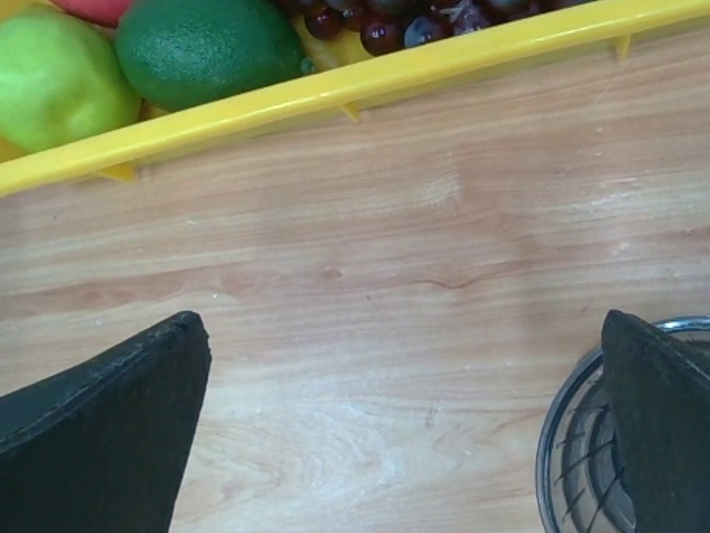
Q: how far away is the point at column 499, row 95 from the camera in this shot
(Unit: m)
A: 0.309
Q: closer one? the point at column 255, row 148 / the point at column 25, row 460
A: point at column 25, row 460
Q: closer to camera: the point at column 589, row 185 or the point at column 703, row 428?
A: point at column 703, row 428
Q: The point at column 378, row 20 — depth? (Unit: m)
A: 0.283
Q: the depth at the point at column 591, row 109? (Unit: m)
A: 0.296
